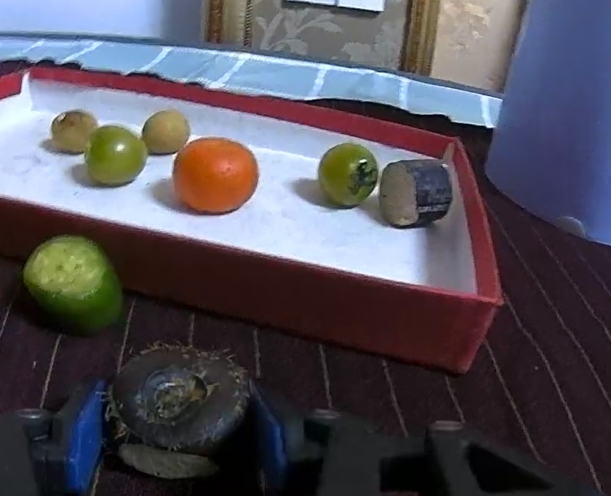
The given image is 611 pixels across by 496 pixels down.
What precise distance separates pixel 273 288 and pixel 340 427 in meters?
0.105

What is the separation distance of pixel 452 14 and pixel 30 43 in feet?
2.504

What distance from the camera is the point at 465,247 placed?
259 mm

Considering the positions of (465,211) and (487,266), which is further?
(465,211)

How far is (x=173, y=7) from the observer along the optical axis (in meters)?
0.938

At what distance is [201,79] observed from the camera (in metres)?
0.522

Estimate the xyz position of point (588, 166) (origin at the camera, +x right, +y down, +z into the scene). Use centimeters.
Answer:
(18.5, -5.1, 32.4)

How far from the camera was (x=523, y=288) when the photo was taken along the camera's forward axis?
0.268 meters

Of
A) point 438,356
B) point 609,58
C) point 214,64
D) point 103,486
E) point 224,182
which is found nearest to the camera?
point 103,486

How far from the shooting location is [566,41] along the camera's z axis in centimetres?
31.5

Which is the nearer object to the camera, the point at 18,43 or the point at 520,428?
the point at 520,428

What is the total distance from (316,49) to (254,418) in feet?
2.961

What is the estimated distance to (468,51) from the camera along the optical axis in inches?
40.77

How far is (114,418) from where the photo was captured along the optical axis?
12.1cm

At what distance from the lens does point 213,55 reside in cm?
60.5

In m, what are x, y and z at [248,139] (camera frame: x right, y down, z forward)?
(-0.036, -0.072, 0.366)
